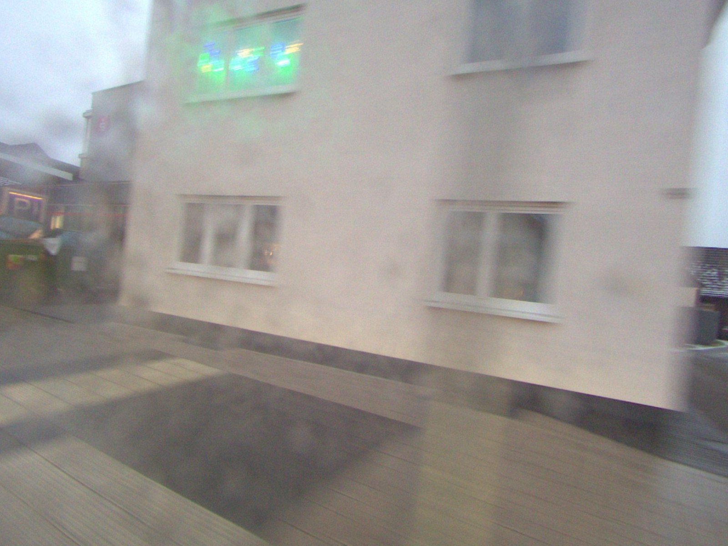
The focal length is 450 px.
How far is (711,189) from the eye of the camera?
4.47m

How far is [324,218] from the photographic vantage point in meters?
6.26

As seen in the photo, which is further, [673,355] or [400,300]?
[400,300]

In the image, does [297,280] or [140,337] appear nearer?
[297,280]

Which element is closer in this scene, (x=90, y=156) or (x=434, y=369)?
(x=434, y=369)

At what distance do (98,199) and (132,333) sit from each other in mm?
16479

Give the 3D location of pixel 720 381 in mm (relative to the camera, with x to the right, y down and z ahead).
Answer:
(8978, 2644, 11680)

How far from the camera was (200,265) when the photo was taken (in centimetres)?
726

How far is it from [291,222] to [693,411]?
7.38 metres

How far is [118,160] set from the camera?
28.5 m

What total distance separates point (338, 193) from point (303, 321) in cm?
179

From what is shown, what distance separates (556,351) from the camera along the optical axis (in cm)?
498

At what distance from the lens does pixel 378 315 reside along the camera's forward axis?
588 centimetres

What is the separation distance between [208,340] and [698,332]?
6.26m

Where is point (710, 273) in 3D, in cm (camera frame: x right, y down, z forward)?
(329, 0, 443)

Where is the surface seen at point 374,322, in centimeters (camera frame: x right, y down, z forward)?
(14, 62, 587)

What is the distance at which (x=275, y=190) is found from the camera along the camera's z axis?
21.9 feet

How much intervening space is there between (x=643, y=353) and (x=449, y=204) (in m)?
2.59

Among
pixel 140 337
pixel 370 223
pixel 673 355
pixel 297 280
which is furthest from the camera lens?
pixel 140 337

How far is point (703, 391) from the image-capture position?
32.5 ft

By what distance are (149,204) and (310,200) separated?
3315mm

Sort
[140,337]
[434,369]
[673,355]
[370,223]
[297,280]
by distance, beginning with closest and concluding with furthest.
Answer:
[673,355] < [434,369] < [370,223] < [297,280] < [140,337]

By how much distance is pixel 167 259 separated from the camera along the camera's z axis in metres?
7.50
